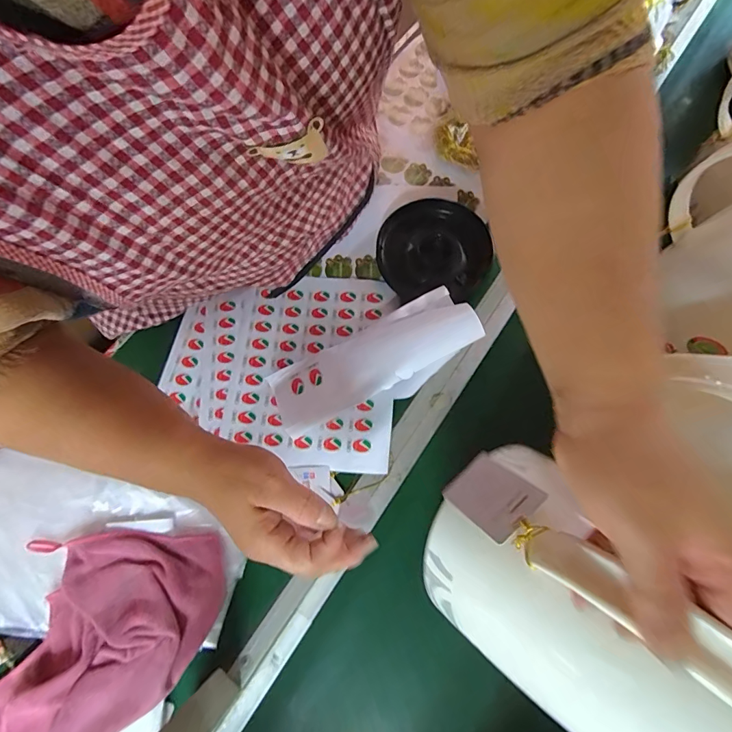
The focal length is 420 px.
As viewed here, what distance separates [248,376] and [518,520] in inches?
12.85

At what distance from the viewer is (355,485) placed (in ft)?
1.460

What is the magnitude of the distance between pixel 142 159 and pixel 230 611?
1.318 feet

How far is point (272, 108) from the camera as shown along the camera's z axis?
0.205 meters

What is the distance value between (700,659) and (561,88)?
0.272 m

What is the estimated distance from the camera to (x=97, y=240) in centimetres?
23.2

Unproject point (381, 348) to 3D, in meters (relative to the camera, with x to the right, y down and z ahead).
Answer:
(0.017, -0.019, 0.445)

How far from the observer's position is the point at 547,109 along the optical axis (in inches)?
8.60

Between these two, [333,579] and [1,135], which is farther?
[333,579]

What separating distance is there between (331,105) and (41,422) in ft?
0.956

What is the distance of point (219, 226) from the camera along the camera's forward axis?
0.278m

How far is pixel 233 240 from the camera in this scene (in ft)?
0.982

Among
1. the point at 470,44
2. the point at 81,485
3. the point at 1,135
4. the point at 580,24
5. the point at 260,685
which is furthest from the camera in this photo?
the point at 81,485

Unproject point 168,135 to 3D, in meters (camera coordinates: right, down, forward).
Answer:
(-0.104, -0.122, 0.222)

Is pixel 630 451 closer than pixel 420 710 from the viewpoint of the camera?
Yes

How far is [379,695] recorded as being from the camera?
41.5cm

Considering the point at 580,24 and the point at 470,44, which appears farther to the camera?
the point at 470,44

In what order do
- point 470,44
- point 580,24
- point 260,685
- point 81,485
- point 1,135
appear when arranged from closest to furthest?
point 1,135, point 580,24, point 470,44, point 260,685, point 81,485

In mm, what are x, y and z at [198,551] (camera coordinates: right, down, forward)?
(-163, 181, 419)

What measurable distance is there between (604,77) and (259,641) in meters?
0.510

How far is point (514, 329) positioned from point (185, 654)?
468 mm

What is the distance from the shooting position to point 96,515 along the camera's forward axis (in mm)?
445

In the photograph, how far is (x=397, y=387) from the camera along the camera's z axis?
1.503ft
